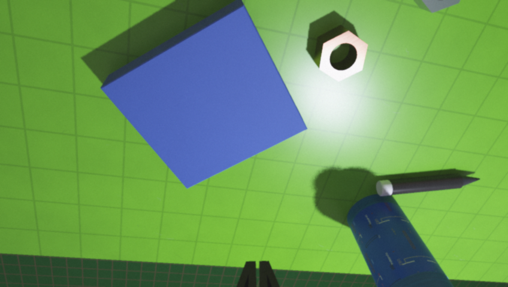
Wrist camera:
How far is the nut at <348, 62> from the fingertips, broken down into sideways, up-down and forward-back (centimetres)?
Right by 8.5 cm, up by 0.6 cm, forward by 22.7 cm.
Project the fingertip-to-box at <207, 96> vector onto the approach axis: how long is it (centimetres)?
19.7 cm.
I need the distance from the fingertips to the marker. [centimetres]
34.0 cm.
The bottle vs pixel <227, 243>, closer to tool tip?
The bottle.
